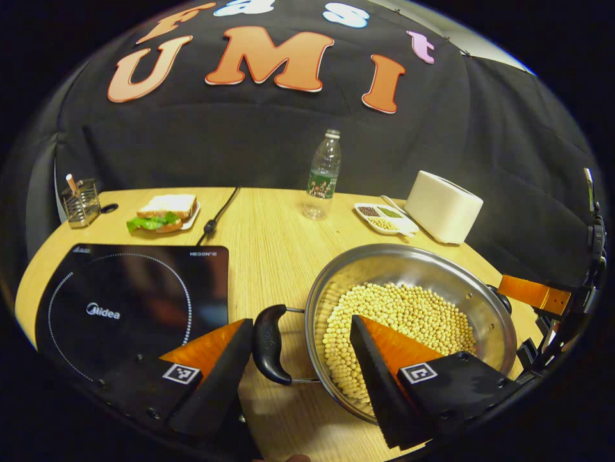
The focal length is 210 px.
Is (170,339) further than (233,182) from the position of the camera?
No

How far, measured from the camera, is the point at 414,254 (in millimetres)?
267

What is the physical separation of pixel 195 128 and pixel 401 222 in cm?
68.2

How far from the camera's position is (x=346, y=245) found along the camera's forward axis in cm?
41.6

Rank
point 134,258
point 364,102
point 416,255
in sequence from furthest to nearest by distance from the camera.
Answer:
point 364,102, point 416,255, point 134,258

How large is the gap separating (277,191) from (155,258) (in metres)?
0.473

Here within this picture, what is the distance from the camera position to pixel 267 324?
137 mm

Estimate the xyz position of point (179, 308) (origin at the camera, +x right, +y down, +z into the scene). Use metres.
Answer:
(-0.123, 0.084, 0.156)

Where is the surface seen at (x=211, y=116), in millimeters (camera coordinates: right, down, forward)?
(-282, -393, 477)

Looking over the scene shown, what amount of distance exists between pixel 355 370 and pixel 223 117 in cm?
70.3

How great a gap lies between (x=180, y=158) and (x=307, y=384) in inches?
27.71

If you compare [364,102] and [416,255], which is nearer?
[416,255]

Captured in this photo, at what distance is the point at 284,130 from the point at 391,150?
40.9 centimetres

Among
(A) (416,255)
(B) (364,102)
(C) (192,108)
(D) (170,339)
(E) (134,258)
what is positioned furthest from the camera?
(B) (364,102)

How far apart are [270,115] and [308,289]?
558 mm

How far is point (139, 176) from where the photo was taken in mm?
506

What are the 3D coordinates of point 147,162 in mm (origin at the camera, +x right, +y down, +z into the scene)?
(-524, -264, 489)

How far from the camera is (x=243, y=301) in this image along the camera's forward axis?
9.58 inches

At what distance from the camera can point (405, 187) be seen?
0.809 metres

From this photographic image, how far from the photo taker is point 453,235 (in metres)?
0.472

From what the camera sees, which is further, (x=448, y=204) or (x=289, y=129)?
(x=289, y=129)

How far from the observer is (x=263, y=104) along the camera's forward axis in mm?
493

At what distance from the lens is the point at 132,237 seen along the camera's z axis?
29.9 cm
